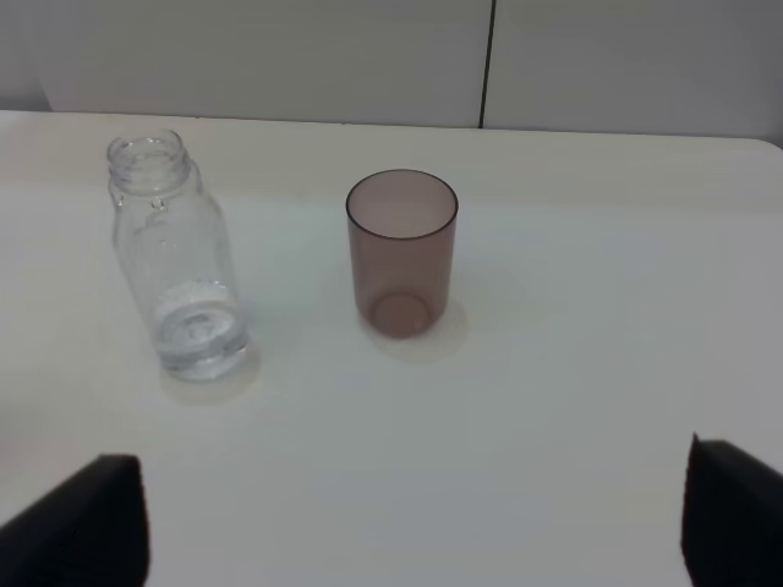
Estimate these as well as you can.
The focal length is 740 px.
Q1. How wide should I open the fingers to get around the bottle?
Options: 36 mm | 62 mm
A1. 62 mm

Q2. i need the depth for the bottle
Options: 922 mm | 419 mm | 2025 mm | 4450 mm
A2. 419 mm

